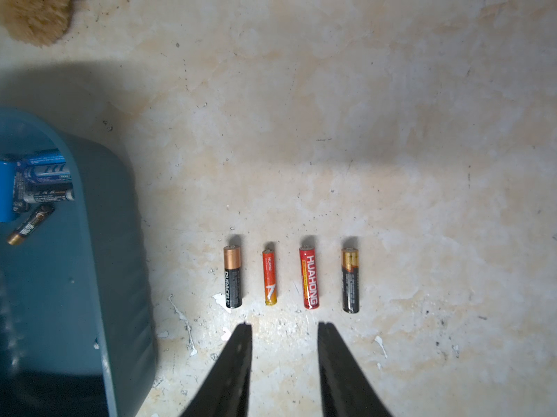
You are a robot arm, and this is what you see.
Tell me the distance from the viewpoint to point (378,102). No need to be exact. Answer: 194 millimeters
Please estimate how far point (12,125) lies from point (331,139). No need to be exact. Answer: 227 millimeters
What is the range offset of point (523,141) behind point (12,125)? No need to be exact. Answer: 45 millimeters
